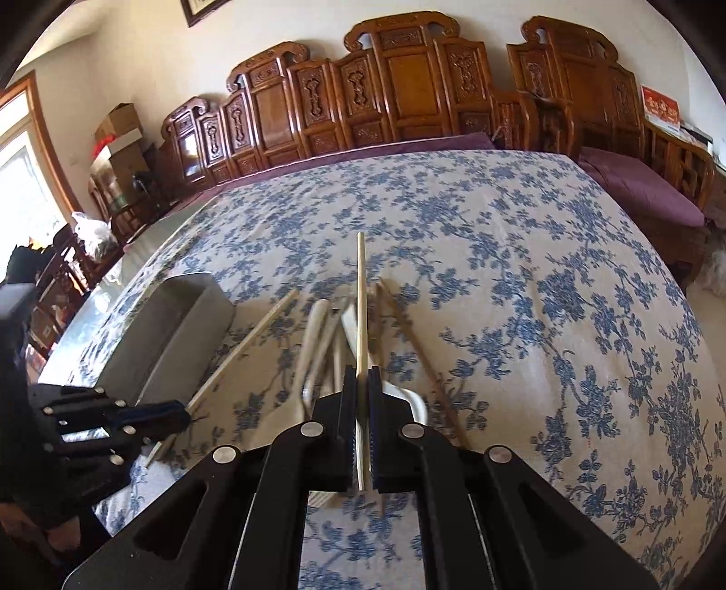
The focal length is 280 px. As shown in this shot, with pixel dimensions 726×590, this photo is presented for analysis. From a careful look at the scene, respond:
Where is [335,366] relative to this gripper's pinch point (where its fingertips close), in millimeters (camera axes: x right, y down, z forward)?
(-22, 10, 85)

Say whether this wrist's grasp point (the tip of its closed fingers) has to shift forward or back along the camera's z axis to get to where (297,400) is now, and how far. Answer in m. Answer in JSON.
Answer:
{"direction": "forward", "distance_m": 0.070}

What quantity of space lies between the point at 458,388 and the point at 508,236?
20.0cm

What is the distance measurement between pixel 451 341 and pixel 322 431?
161mm

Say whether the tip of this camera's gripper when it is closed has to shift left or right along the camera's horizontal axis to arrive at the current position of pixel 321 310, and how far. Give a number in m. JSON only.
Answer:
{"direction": "left", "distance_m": 0.036}

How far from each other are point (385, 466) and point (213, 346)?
0.257m

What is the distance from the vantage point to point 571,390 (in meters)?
0.154

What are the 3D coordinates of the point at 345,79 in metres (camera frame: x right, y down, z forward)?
(-0.071, -1.038, 0.968)

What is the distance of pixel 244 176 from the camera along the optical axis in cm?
137.3

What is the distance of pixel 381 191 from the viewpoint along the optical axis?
1.446 feet

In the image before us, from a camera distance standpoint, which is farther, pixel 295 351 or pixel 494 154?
pixel 494 154

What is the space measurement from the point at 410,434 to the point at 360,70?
4.557 feet

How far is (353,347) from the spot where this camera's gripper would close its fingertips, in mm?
86

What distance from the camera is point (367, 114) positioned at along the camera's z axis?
1046 mm

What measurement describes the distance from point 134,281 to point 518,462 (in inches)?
28.76

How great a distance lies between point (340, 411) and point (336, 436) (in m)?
0.013

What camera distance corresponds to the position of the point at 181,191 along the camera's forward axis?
61.66 inches

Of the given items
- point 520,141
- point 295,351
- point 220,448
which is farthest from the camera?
point 520,141

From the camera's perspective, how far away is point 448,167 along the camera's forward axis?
0.468 m

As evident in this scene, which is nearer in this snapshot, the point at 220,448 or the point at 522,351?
the point at 220,448

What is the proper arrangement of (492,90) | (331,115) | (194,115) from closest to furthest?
(492,90) < (331,115) < (194,115)

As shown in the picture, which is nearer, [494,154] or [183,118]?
[494,154]

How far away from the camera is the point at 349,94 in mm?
1008

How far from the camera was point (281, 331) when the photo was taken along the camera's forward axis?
266mm

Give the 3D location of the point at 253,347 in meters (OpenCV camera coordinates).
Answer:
(-0.107, 0.040, 0.260)

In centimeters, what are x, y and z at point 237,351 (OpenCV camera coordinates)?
(-12.5, 4.6, 26.0)

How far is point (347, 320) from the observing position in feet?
0.743
